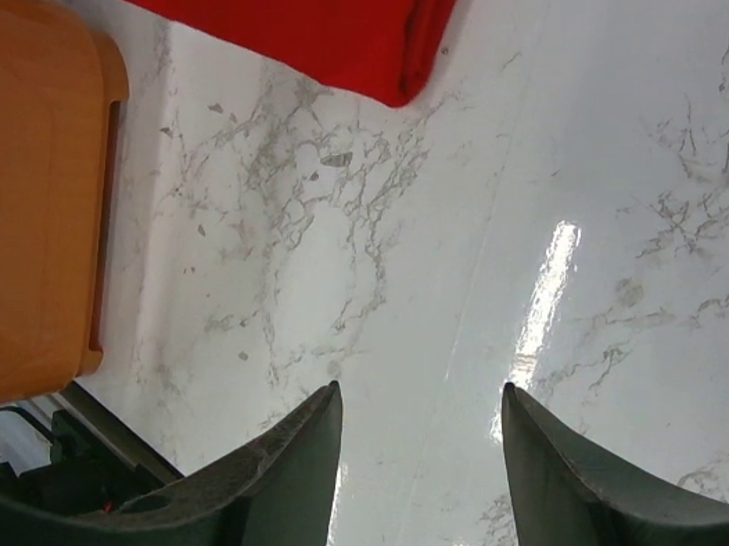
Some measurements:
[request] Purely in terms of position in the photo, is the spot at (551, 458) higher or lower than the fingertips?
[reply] lower
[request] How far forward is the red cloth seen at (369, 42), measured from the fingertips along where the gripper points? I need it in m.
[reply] 0.213
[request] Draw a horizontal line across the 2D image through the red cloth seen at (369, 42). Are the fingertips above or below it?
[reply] below
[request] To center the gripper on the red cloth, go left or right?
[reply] left
